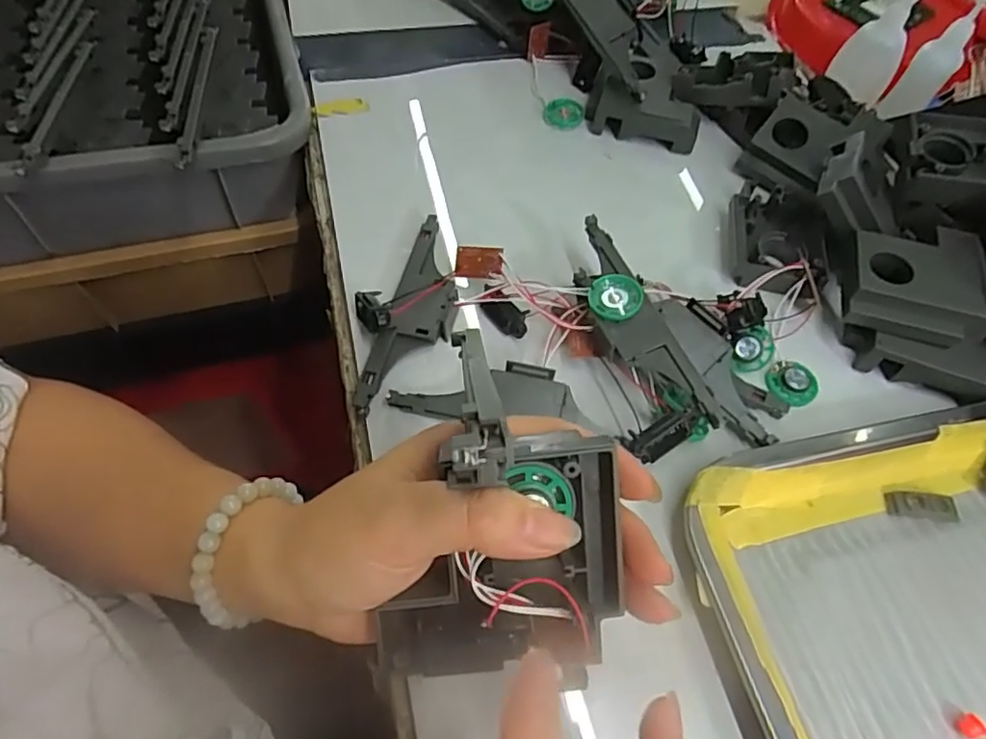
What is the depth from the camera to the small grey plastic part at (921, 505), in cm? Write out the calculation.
Opposite edges: (884, 501), (957, 510)
True size across the view ≈ 3.8 cm
Size in the image = √((957 - 884)² + (510 - 501)²) = 74 px
Focal length ≈ 610 px
Depth = focal length · true size / size in the image = 610 · 3.8 / 74 = 31.3 cm
